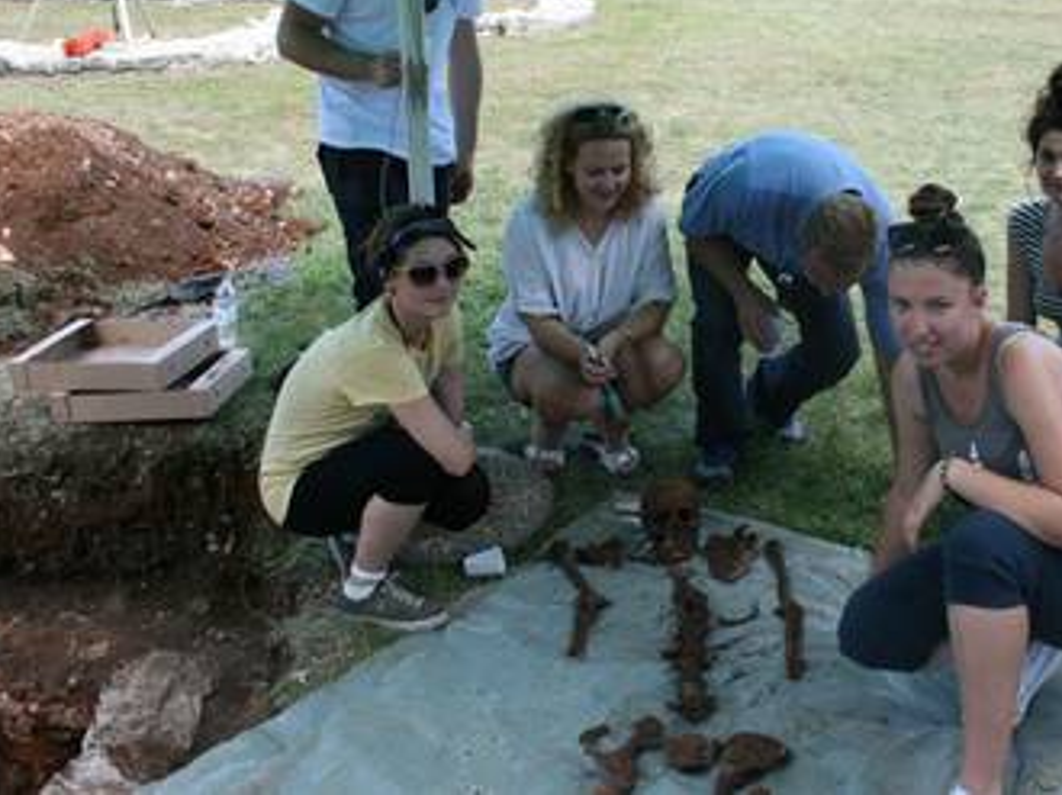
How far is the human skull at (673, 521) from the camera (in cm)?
411.3
